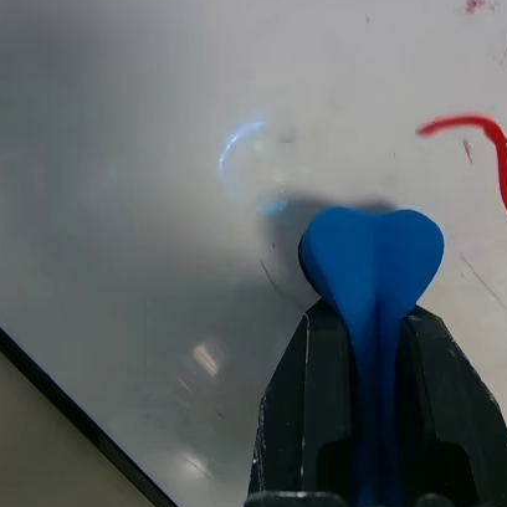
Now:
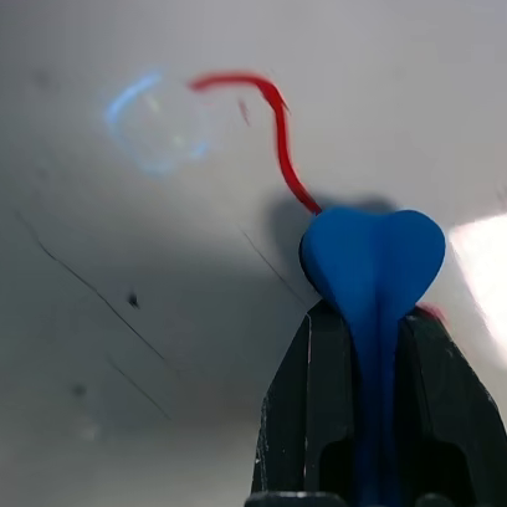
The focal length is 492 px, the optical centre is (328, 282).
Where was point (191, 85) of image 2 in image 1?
[423, 131]
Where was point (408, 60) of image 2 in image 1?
out of view
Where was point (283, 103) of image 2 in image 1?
[506, 140]
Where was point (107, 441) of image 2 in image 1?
hidden
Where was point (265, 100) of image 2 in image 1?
[487, 138]
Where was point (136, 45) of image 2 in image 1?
[371, 100]
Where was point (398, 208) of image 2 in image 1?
moved
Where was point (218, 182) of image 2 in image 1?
[449, 219]
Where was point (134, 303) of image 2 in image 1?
hidden
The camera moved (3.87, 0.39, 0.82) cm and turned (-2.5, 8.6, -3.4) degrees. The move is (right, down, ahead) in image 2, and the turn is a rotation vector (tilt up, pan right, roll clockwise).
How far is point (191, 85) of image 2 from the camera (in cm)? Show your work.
Match in image 1: (423, 131)
Lens distortion: small
Corrected for the turn = (423, 131) rotated by (2.5, -8.6, 3.4) degrees = (358, 114)
Disparity in x = 358 - 191 = 167 px
Pixels from centre = 358 - 328 = 30 px
Depth = (focal length * move right - pixels from centre * move ahead) / disparity = (492 * 3.87 - 30 * 0.82) / 167 = (1904.04 - 24.6) / 167 = 1879.44 / 167 = 11.3 cm
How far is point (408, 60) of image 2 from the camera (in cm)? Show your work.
Match in image 1: out of view, so can't triangulate
Depth by eye: about 11.3 cm
